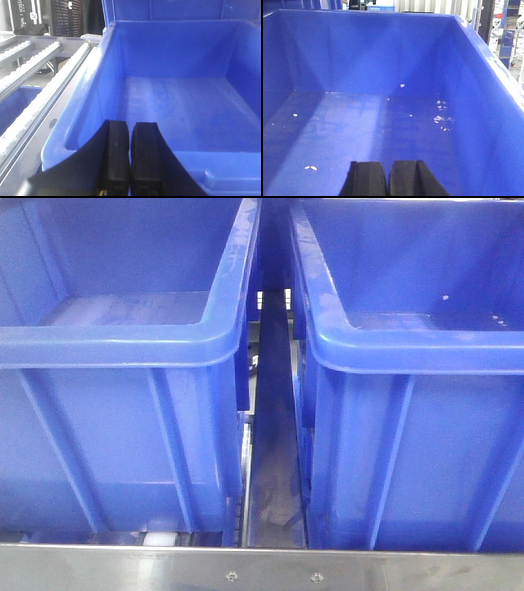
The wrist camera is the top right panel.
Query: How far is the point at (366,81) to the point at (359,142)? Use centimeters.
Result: 16.6 cm
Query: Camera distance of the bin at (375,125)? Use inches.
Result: 19.0 in
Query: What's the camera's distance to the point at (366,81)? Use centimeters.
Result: 57.1 cm
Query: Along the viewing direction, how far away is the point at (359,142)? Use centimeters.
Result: 44.0 cm
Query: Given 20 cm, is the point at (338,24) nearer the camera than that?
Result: no
